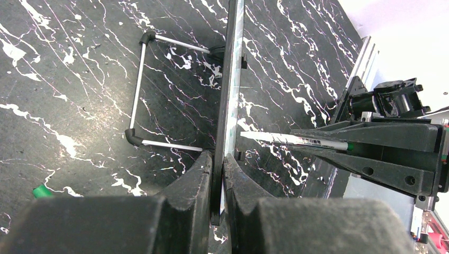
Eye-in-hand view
Input: How deep is the marker at column 276, row 137 relative to the fingertips, in the gripper's pointing direction?
a) 75 millimeters
b) 39 millimeters
c) 144 millimeters
Output: a) 75 millimeters
Input: Is the tool tip left of the thin white shaft at column 159, row 37?
a) No
b) Yes
Output: a) No
Input: Report fingertip-to-small green cap at column 39, row 190 range.
a) 200 millimeters
b) 108 millimeters
Output: a) 200 millimeters
Input: Which way should the end effector shift to line up with the marker at column 276, row 137, left or right?
a) right
b) left
Output: a) right
